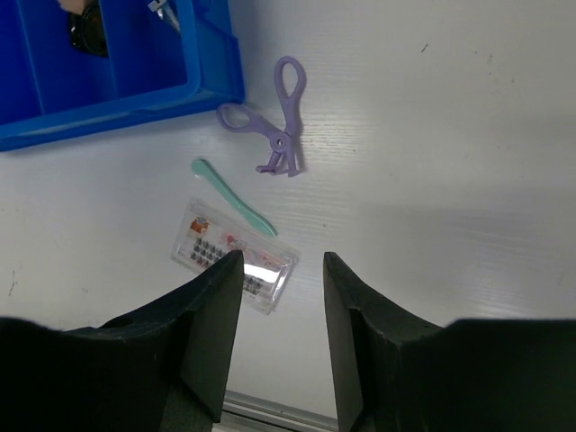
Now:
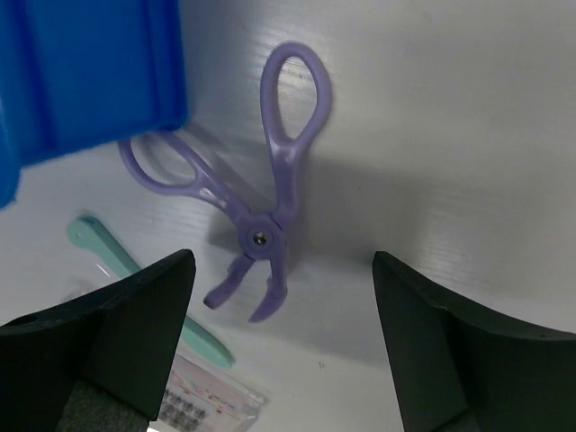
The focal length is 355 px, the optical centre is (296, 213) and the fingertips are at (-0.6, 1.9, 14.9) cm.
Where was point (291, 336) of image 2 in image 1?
[305, 209]
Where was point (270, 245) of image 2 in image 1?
[284, 144]
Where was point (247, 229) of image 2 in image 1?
[273, 138]
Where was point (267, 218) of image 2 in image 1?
[282, 131]
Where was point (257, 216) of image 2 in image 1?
[277, 131]
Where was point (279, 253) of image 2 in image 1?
[290, 148]
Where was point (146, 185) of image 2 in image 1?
[228, 129]
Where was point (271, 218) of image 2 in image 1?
[284, 131]
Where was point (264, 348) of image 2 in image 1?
[292, 221]
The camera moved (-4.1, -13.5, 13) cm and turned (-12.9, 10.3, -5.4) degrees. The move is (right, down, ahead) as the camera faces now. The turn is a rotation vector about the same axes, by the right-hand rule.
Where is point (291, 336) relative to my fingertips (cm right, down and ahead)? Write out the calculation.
In image 1: (305, 209)
Lens distortion: small
With the camera's turn undone = (305, 209) rotated by (12.9, -10.3, 5.4) degrees = (244, 125)
Shift in y = 125 - 336 = -211 px
Pixels from centre = 125 - 213 = -88 px
Depth = (focal length * move down - pixels from centre * move ahead) / shift = (355 * (-13.5) - (-88) * 13) / (-211) = (-4792.5 - (-1144)) / (-211) = -3648.5 / (-211) = 17.3 cm
Right of the camera = (x - centre x) * depth / focal length = (291 - 296) * 17.3 / 355 = -0.2 cm
Down from the camera = (y - centre y) * depth / focal length = (336 - 213) * 17.3 / 355 = 6.0 cm
From the fingertips = (right, down, depth) - fingertips = (-0.2, 6.0, 17.3) - (-0.6, 1.9, 14.9) = (0.4, 4.1, 2.4) cm
If I closed now, would that point be between the fingertips? no
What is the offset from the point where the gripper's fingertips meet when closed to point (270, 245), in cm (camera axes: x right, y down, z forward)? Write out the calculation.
In image 1: (284, 144)
Lens distortion: small
With the camera's turn undone = (284, 144) rotated by (12.9, -10.3, 5.4) degrees = (227, 49)
Shift in y = 49 - 245 = -196 px
Pixels from centre = 49 - 213 = -164 px
Depth = (focal length * move down - pixels from centre * move ahead) / shift = (355 * (-13.5) - (-164) * 13) / (-196) = (-4792.5 - (-2132)) / (-196) = -2660.5 / (-196) = 13.6 cm
Right of the camera = (x - centre x) * depth / focal length = (270 - 296) * 13.6 / 355 = -1.0 cm
Down from the camera = (y - centre y) * depth / focal length = (245 - 213) * 13.6 / 355 = 1.2 cm
From the fingertips = (right, down, depth) - fingertips = (-1.0, 1.2, 13.6) - (-0.6, 1.9, 14.9) = (-0.4, -0.7, -1.3) cm
If I closed now, would that point be between the fingertips? maybe
